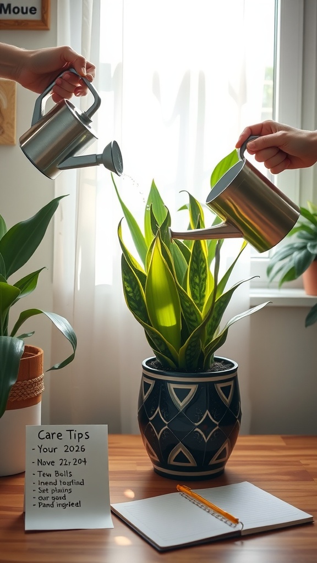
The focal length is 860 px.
**Question:** How long is the leafy green houseplant at (x=182, y=341), as best you can tell? Roughly is fine. Spell it out.
**Answer:** Forty-nine centimetres

**Question:** Give me the width of the black patterned ceramic pot at (x=189, y=419), please. Roughly is fine. Spell it out.
**Answer:** Sixteen centimetres

**Question:** What's the depth of the black patterned ceramic pot at (x=189, y=419) in this frame? Roughly is fine. Spell it out.
**Answer:** One hundred thirty-six centimetres

**Question:** For the log: distance between the black patterned ceramic pot at (x=189, y=419) and the white paper note at (x=66, y=477)? Roughly is fine. Spell it out.
**Answer:** Twenty-two centimetres

